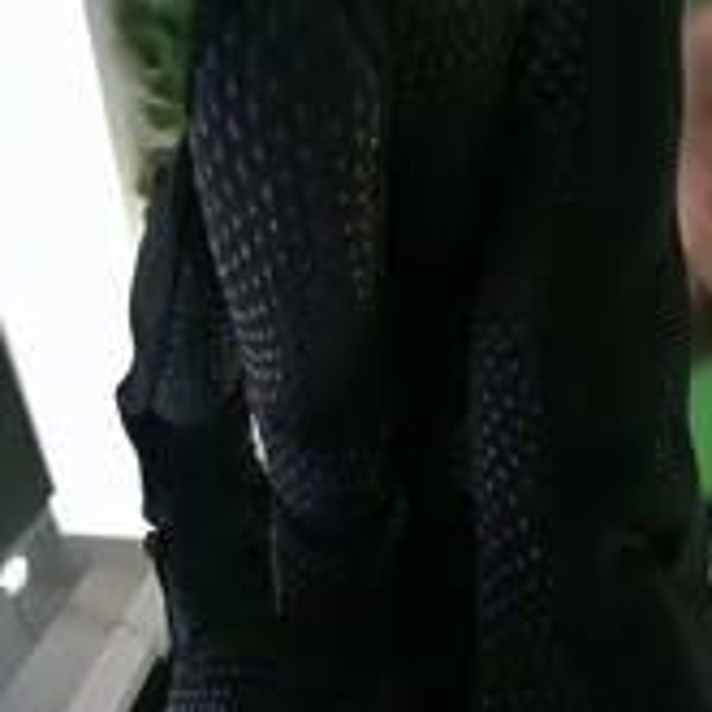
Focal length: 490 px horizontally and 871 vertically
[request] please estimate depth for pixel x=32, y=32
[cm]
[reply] About 232.7 centimetres
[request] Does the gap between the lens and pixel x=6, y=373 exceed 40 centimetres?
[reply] Yep
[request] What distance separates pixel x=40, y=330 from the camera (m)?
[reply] About 2.679 metres
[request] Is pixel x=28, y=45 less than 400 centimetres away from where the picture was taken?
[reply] Yep
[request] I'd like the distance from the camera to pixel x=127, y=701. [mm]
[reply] About 2531 millimetres
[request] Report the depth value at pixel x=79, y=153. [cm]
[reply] About 243.5 centimetres
